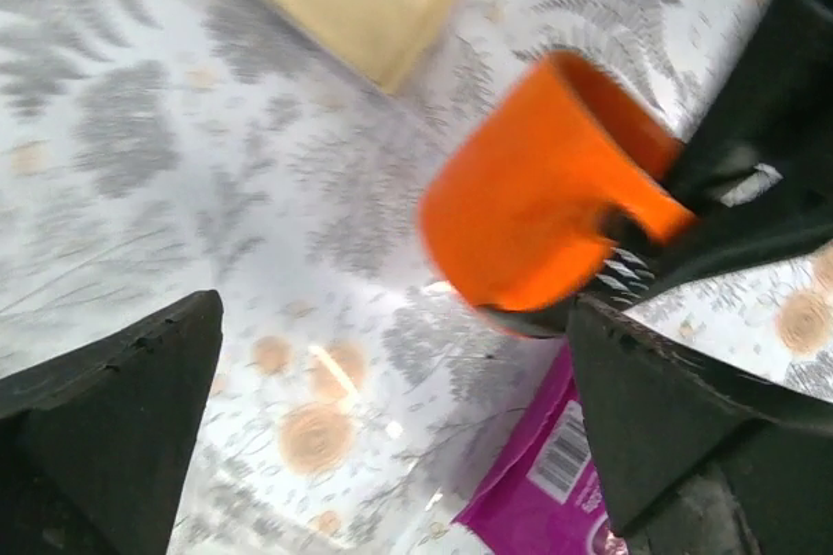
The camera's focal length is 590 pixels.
- Tell me the gap between the fingertips and the purple snack bag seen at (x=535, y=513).
1: 63.4 cm
2: 36.4 cm
3: 110.5 cm
4: 20.9 cm
- 4: 20.9 cm
